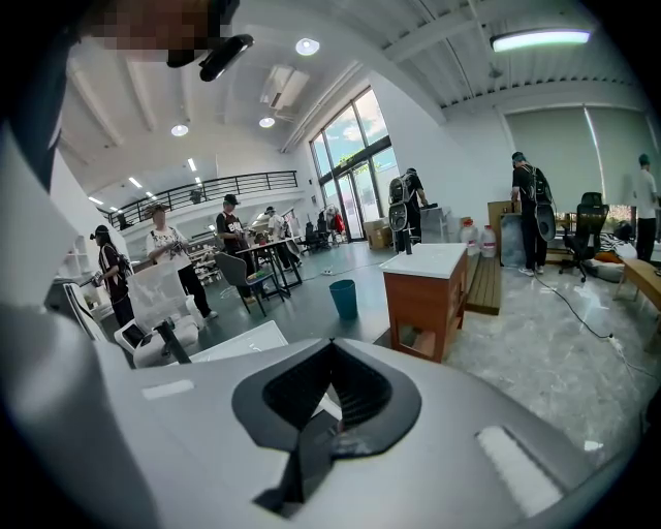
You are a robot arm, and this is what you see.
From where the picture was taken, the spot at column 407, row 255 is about 39 inches away.
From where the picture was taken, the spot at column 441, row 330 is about 28 inches away.
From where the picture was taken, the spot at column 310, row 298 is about 72 inches away.
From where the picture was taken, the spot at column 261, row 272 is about 70 inches away.
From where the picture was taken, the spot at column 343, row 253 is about 153 inches away.
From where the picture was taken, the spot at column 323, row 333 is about 45 inches away.
